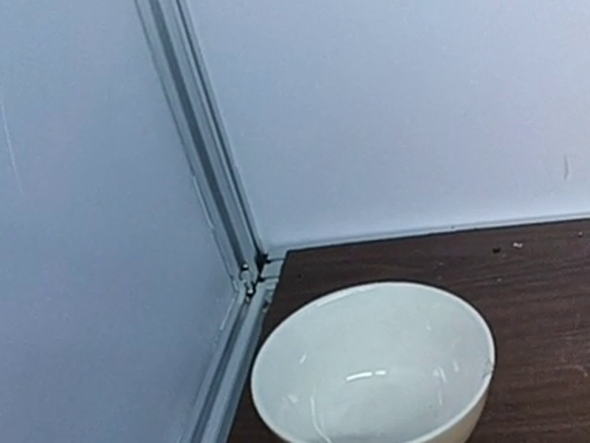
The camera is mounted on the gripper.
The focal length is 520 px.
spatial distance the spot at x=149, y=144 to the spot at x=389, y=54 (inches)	8
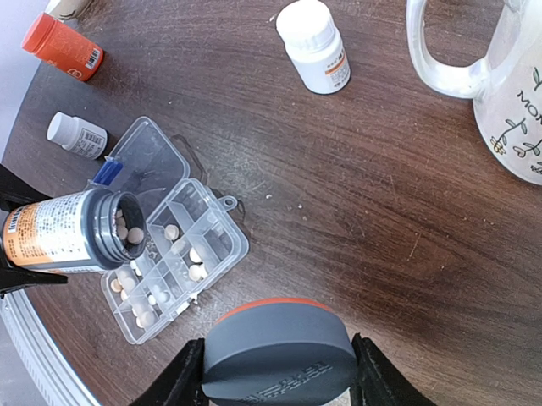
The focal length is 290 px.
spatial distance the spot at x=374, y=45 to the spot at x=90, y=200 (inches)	8
